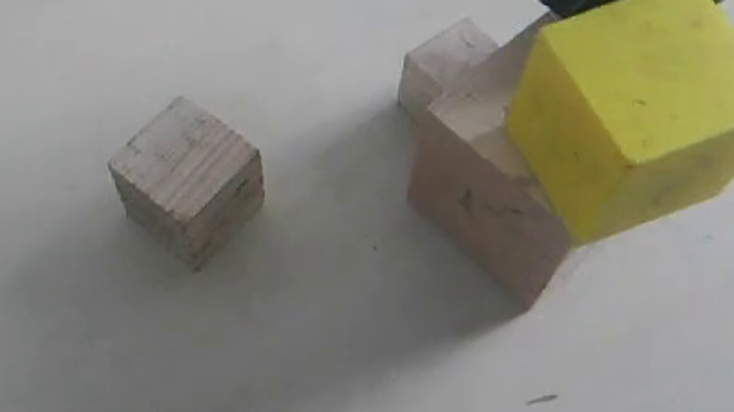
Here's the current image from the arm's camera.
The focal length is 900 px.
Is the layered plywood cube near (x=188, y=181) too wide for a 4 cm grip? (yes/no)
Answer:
yes
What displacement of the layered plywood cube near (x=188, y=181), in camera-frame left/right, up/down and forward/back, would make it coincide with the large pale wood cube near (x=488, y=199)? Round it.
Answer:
right by 13 cm; down by 1 cm; back by 2 cm
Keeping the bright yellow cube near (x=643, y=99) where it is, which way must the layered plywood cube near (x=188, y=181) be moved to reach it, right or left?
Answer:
right
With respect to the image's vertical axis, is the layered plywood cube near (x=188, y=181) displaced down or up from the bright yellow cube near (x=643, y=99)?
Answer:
down
